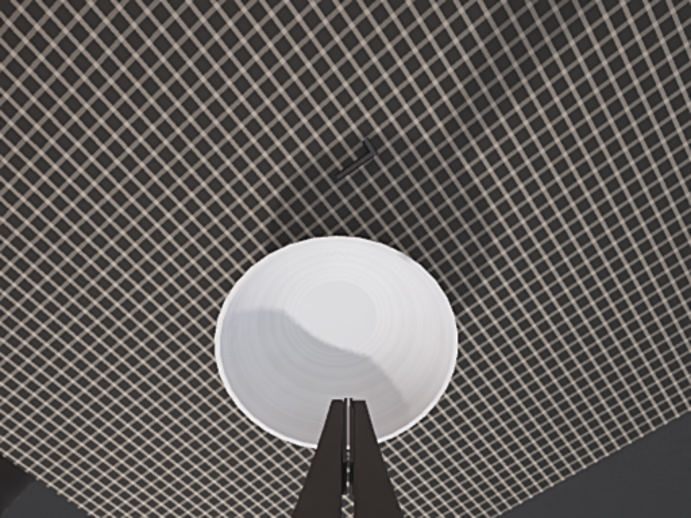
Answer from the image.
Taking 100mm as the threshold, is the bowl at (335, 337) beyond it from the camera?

yes

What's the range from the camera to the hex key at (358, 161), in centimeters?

22.2

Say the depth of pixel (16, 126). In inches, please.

8.5

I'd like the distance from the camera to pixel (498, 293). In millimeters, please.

257

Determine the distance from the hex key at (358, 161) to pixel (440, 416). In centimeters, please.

23.0

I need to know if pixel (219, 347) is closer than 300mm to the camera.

yes

